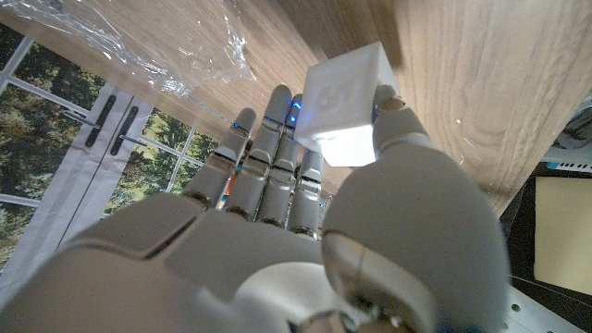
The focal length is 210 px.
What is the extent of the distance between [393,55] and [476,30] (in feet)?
0.154

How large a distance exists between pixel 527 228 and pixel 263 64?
2.071m

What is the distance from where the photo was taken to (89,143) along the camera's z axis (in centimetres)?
47.3

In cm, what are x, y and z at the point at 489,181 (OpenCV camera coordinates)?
(25.9, 1.0, 28.0)

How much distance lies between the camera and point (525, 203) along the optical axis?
1.476 metres

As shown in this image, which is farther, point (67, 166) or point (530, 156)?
point (67, 166)

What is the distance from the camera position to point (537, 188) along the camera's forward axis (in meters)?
1.443

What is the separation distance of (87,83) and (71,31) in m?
0.215

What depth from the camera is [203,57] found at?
0.242 m

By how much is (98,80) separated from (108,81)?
0.057ft

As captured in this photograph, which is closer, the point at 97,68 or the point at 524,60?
the point at 524,60

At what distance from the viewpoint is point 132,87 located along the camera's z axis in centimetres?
46.2

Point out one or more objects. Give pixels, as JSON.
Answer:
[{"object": "cube", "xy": [347, 100]}]

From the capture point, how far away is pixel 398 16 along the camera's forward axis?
0.124m

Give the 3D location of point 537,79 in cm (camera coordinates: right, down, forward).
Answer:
(15.1, -5.5, 13.0)

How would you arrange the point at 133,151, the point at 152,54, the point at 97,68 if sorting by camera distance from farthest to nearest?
the point at 133,151 > the point at 97,68 > the point at 152,54

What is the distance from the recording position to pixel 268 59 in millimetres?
204

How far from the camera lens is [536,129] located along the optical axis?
16.8 centimetres
